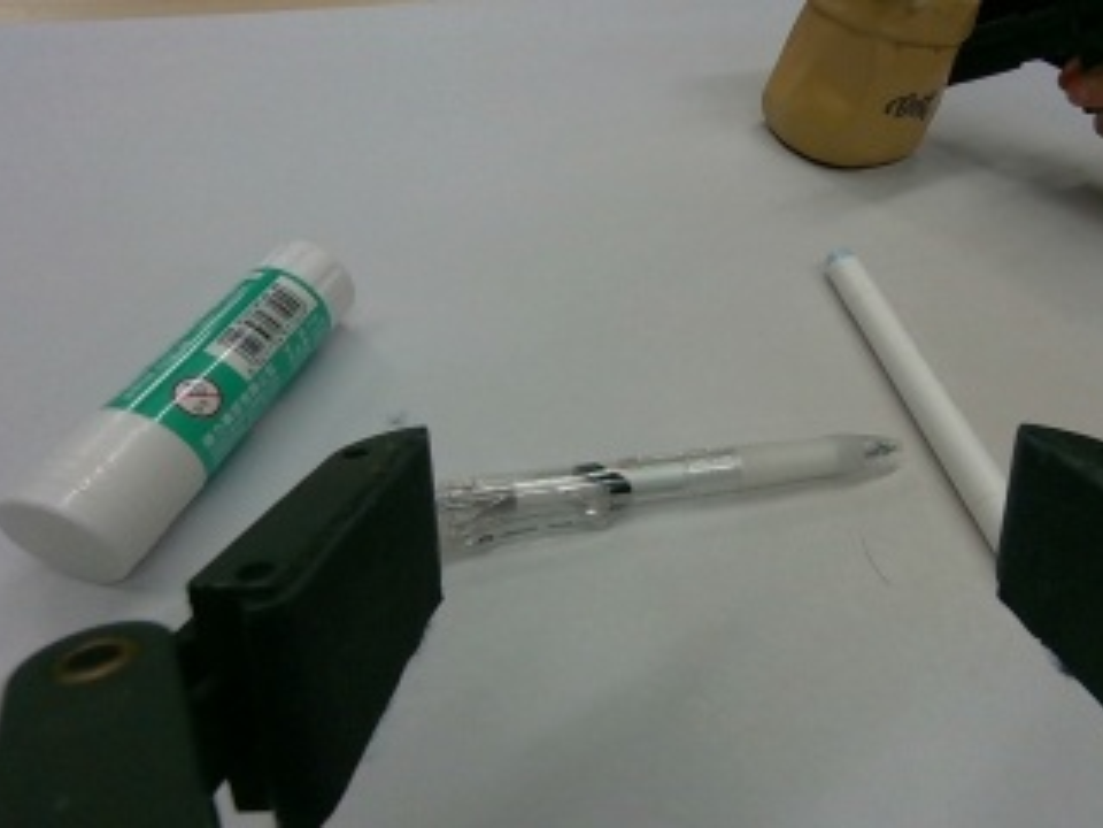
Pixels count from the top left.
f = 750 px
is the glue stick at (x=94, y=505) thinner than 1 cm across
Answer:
no
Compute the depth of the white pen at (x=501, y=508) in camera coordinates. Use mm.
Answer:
approx. 177 mm
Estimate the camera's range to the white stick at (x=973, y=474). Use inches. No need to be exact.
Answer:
approx. 8 in
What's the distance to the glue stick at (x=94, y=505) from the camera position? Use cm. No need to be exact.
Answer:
approx. 14 cm
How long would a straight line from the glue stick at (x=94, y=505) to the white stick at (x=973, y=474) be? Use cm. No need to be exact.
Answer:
approx. 21 cm
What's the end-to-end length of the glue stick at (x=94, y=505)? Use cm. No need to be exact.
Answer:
approx. 10 cm
